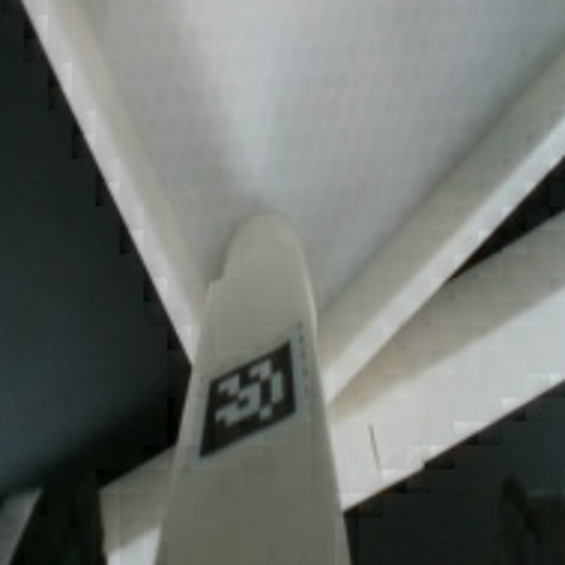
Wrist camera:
### Depth to point (285,470), please. (in m) Number only.
0.086

### For this image, determine the depth of point (420,252). (in m) Number only.
0.175

### How far is point (548,249) from me, looking through this camera? (in m) Number only.
0.179

### Point (369,207) is it farther from camera than point (267,297)?
Yes

